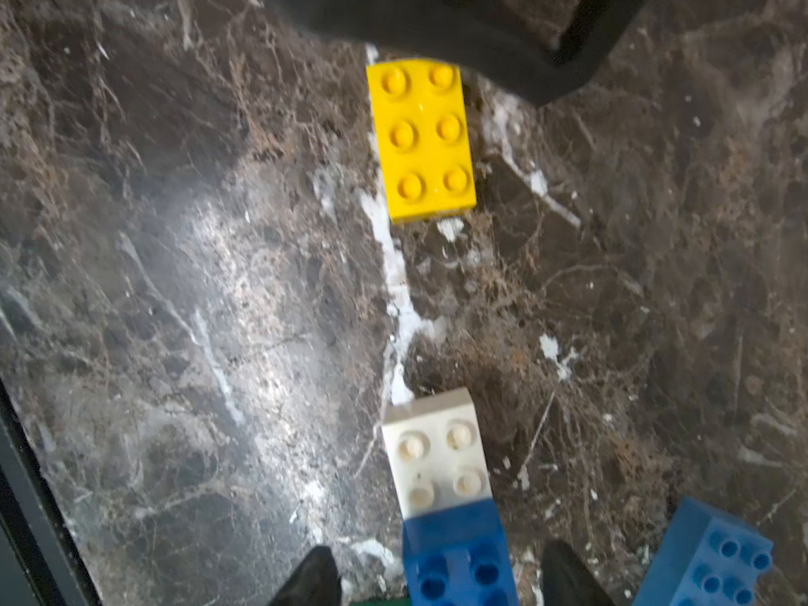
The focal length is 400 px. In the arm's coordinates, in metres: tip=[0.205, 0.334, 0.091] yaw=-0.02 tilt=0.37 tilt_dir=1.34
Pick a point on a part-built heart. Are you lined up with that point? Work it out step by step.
Part-built heart: at (439, 460)
Where the gripper would land: (431, 490)
Error right in the image ≈ 0.003 m
Error up in the image ≈ 0.009 m
Image right, in the arm's axes = (cos(yaw), sin(yaw)) = (cos(-0.02), sin(-0.02)) = (1.000, -0.020)
Image up, in the arm's axes = (-sin(yaw), cos(yaw)) = (0.020, 1.000)
Move = error right × image right + error up × image up = 0.003 × (1.000, -0.020) + 0.009 × (0.020, 1.000) = (0.003, 0.009) m
New position = tip + move = (0.205, 0.334) + (0.003, 0.009) = (0.208, 0.343) m
Length of the move = √(0.003² + 0.009²) = 0.009 m
Lined up (within 0.02 m)? 0.009 < 0.02, so yes
